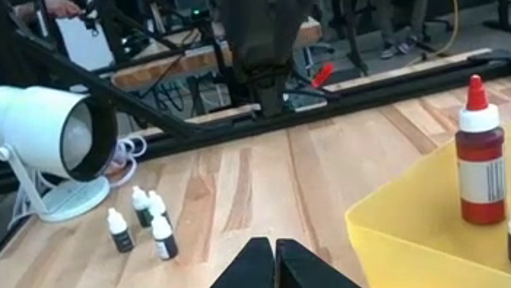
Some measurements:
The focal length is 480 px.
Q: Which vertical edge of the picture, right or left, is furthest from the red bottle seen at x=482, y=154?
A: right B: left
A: B
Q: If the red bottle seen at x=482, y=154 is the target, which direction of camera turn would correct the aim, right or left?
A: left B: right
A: B
